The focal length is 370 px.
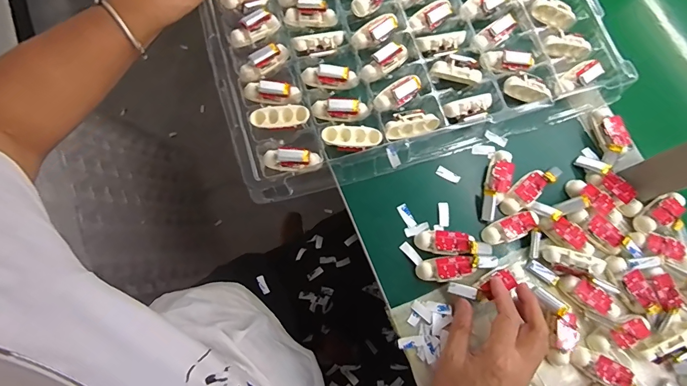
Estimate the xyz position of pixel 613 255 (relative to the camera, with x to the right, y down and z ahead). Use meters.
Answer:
(0.292, 0.067, 0.405)

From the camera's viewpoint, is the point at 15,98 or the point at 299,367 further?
the point at 299,367

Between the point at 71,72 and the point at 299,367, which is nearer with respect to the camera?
the point at 71,72

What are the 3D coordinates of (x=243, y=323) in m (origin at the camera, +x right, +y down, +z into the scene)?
(-0.124, 0.162, 0.466)

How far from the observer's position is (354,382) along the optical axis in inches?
21.20

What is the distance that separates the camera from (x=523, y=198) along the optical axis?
41.2 cm

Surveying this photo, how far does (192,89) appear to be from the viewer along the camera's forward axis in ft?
4.128

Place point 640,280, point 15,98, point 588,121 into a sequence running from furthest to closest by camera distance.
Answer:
point 588,121
point 640,280
point 15,98

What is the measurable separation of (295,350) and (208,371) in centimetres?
19.6

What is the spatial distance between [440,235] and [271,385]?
0.252 m

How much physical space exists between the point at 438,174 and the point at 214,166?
87.9 cm

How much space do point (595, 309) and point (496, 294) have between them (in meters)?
0.113

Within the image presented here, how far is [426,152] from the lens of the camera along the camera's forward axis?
17.15 inches

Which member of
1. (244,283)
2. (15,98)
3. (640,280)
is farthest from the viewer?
(244,283)

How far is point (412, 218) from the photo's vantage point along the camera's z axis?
42.3 centimetres

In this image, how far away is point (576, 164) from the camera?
0.434 meters

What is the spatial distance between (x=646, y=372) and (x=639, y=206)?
170mm

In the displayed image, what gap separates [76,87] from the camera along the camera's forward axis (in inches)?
13.26

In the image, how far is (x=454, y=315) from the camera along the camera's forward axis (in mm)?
387

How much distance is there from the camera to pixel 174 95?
126.0 centimetres

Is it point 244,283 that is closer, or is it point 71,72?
point 71,72

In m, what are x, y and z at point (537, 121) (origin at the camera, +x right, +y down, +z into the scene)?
(0.229, -0.085, 0.442)

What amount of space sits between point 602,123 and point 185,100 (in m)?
1.189
